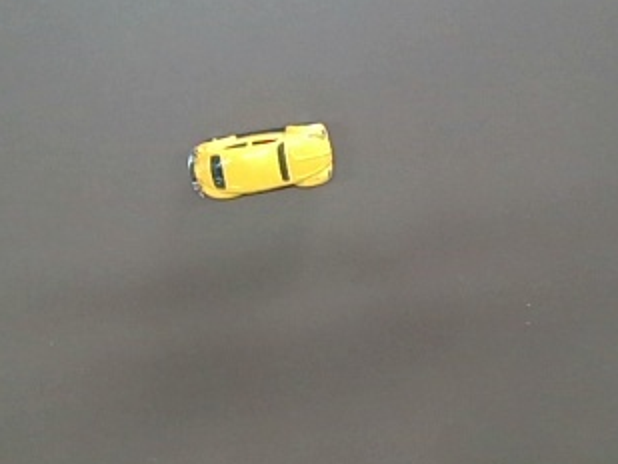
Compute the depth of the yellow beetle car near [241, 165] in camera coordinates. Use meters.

approximately 0.578 meters

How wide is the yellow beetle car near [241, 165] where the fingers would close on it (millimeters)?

approximately 44 millimeters

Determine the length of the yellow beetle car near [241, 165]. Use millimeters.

approximately 108 millimeters

